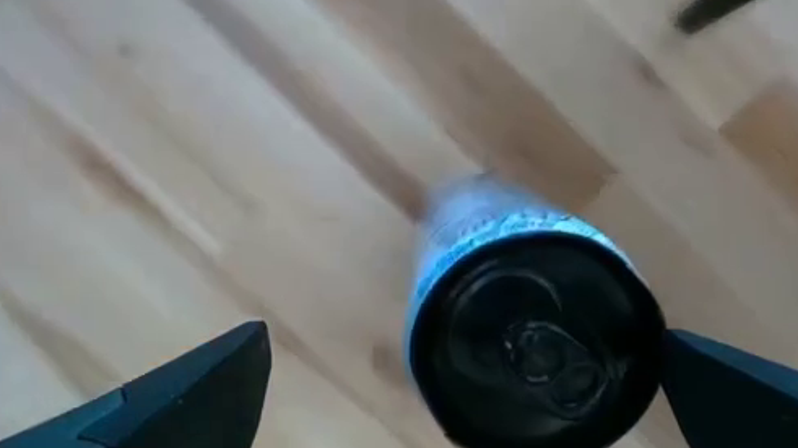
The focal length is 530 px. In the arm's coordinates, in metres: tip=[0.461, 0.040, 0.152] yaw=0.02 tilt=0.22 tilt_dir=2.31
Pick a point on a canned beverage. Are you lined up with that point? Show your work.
Canned beverage: pixel (535, 333)
Spot straight below the gripper: (479, 346)
Offset right in the picture ≈ 0.010 m
Offset up in the picture ≈ 0.006 m
Picture right, in the arm's axes = (cos(yaw), sin(yaw)) = (cos(0.02), sin(0.02)) = (1.000, 0.020)
Picture up, in the arm's axes = (-sin(yaw), cos(yaw)) = (-0.020, 1.000)
Move = offset right × picture right + offset up × picture up = 0.010 × (1.000, 0.020) + 0.006 × (-0.020, 1.000) = (0.010, 0.006) m
Target = tip + move = (0.461, 0.040) + (0.010, 0.006) = (0.471, 0.046) m
Length of the move = √(0.010² + 0.006²) = 0.012 m
Lined up (within 0.02 m)? 0.012 < 0.02, so yes
